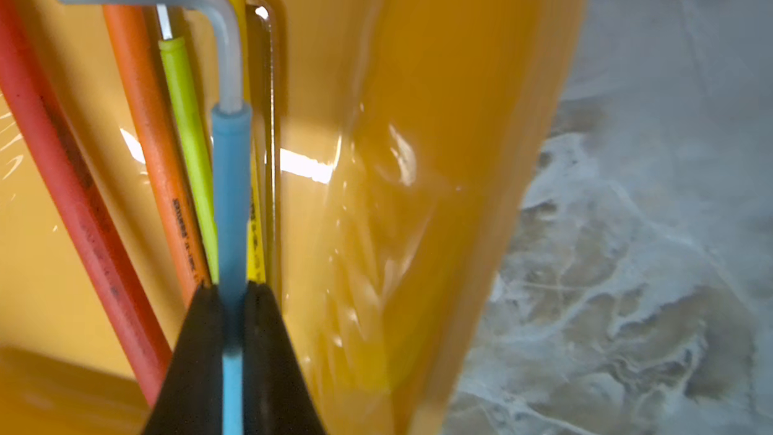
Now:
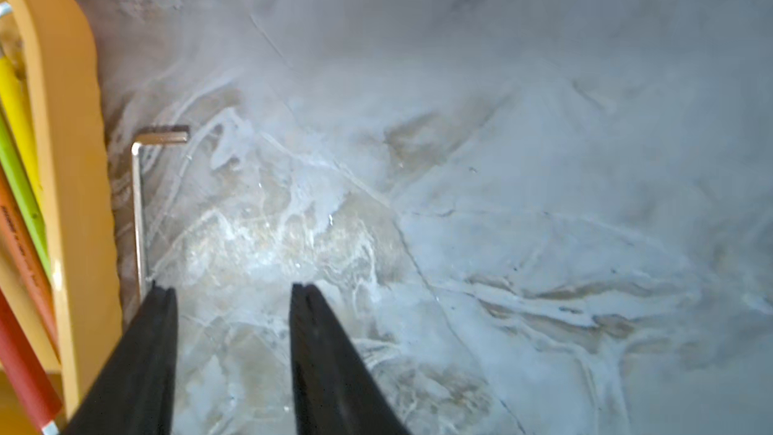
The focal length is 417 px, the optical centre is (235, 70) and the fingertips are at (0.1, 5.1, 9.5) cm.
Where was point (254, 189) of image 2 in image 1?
[561, 249]
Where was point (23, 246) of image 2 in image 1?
[194, 257]
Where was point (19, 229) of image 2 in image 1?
[191, 234]
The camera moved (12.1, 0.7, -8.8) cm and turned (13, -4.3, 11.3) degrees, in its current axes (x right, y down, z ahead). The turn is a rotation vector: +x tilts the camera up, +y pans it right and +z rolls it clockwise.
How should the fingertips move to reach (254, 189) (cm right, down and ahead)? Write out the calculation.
Match in image 1: (561, 249)
Lens distortion: small
With the camera's turn undone = (561, 249) rotated by (-13, 4.3, -11.3) degrees = (706, 304)
Shift in x = 706 - 254 = 452 px
Pixels from centre = 706 - 235 = 471 px
Depth = (focal length × move right - pixels from centre × move ahead) / shift = (417 × 12.1 - 471 × (-8.8)) / 452 = (5045.7 - (-4144.8)) / 452 = 9190.5 / 452 = 20.3 cm
Right of the camera ≈ 0.9 cm
Down from the camera ≈ 5.4 cm
From the fingertips = (right, down, depth) - fingertips = (0.9, 5.4, 20.3) - (0.1, 5.1, 9.5) = (0.8, 0.3, 10.8) cm
Between the fingers? no
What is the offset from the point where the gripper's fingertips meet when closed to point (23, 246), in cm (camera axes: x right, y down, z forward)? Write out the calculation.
Match in image 1: (194, 257)
Lens distortion: small
With the camera's turn undone = (194, 257) rotated by (-13, 4.3, -11.3) degrees = (275, 387)
Shift in x = 275 - 23 = 252 px
Pixels from centre = 275 - 235 = 40 px
Depth = (focal length × move right - pixels from centre × move ahead) / shift = (417 × 12.1 - 40 × (-8.8)) / 252 = (5045.7 - (-352)) / 252 = 5397.7 / 252 = 21.4 cm
Right of the camera ≈ -10.9 cm
Down from the camera ≈ 8.5 cm
From the fingertips = (right, down, depth) - fingertips = (-10.9, 8.5, 21.4) - (0.1, 5.1, 9.5) = (-11.0, 3.4, 11.9) cm
Between the fingers? no
